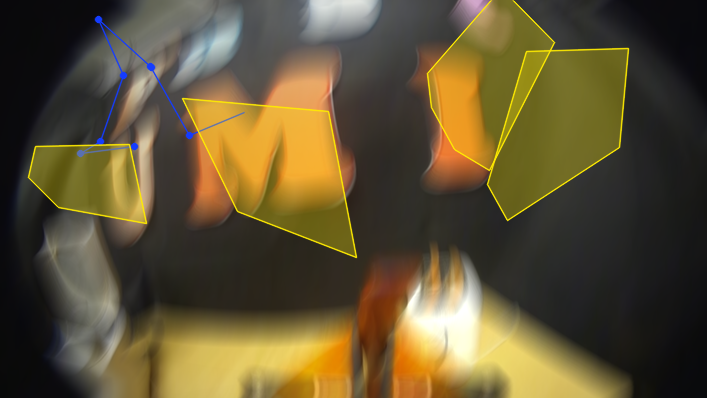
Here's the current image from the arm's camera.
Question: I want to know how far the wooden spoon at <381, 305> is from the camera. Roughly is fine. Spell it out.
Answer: Ninety-eight millimetres.

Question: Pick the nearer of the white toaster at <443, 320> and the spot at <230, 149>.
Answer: The white toaster at <443, 320>.

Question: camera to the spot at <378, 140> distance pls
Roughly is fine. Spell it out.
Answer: Four hundred fifty millimetres.

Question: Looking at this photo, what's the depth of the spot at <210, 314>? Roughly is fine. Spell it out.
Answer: Four hundred ninety-eight millimetres.

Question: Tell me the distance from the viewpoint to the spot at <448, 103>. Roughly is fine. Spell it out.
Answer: Four hundred forty-five millimetres.

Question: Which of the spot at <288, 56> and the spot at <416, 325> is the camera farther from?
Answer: The spot at <288, 56>.

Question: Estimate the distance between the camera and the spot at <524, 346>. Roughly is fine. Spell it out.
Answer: Two hundred eighty-three millimetres.

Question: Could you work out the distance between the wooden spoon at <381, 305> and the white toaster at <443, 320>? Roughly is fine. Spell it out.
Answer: Two hundred sixty millimetres.

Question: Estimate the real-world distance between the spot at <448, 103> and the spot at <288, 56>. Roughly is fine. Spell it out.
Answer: Three hundred sixty-six millimetres.

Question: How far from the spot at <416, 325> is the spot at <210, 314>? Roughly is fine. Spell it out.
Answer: Five hundred fifty-one millimetres.

